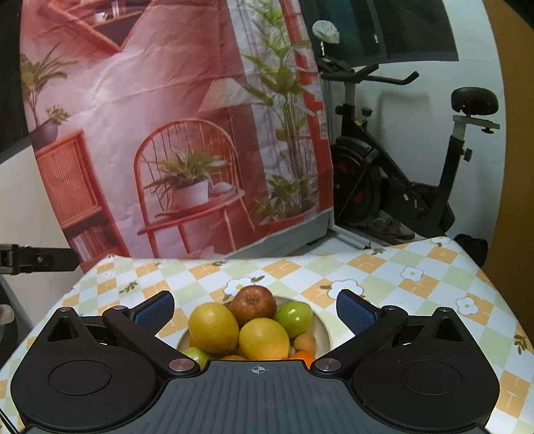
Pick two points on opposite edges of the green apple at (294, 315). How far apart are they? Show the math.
Real span ≈ 4.4 cm
Opposite edges: (284, 303), (307, 331)
Span in the image = sqrt((307 - 284)^2 + (331 - 303)^2) = 36 px
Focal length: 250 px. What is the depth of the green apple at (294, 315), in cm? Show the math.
Depth = focal length * real span / span in the image = 250 * 4.4 / 36 = 30.6 cm
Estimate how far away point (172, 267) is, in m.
0.527
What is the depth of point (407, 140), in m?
1.089
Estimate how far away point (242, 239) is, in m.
1.089
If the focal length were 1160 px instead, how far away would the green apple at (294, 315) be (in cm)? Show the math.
Depth = focal length * real span / span in the image = 1160 * 4.4 / 36 = 141.8 cm
